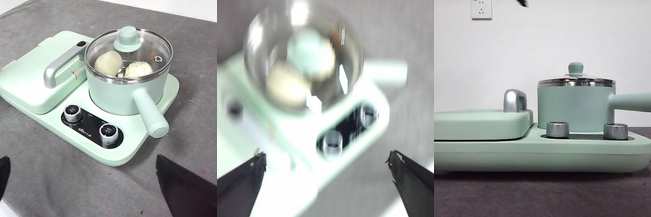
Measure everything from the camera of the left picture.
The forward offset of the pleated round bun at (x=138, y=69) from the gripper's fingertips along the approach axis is 11.2 in.
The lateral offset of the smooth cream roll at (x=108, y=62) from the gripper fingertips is 2.0 in to the right.
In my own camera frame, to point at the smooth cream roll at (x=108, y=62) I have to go up.
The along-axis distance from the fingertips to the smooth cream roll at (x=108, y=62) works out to 12.6 in.
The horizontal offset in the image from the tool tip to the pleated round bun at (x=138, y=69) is 4.0 in to the right.
